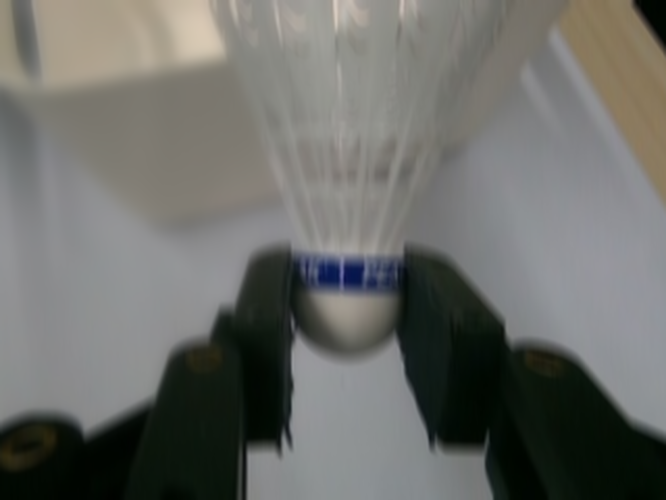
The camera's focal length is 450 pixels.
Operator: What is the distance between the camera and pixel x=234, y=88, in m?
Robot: I'd say 0.168 meters.
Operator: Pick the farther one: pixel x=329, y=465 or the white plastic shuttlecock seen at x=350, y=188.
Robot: That would be pixel x=329, y=465.
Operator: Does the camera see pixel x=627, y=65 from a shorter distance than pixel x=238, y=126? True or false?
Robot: False
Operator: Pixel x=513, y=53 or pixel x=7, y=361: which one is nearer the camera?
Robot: Pixel x=513, y=53 is closest.
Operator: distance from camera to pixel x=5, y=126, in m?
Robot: Depth: 0.298 meters.
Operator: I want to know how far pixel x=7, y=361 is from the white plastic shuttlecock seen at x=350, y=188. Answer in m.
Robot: Somewhere around 0.267 meters.
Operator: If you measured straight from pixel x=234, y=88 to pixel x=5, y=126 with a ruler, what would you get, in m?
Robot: roughly 0.232 meters
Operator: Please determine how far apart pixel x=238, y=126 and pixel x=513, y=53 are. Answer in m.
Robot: That's roughly 0.132 meters.
